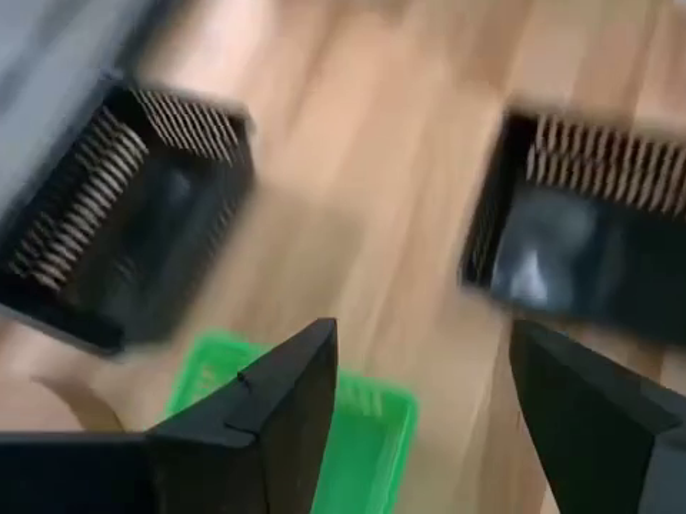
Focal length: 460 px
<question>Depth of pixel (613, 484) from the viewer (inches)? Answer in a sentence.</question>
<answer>Pixel (613, 484) lies at roughly 2.4 inches from the camera.</answer>
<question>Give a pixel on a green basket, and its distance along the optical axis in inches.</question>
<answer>(358, 417), 9.7 inches</answer>
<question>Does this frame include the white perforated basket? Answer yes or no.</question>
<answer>no</answer>
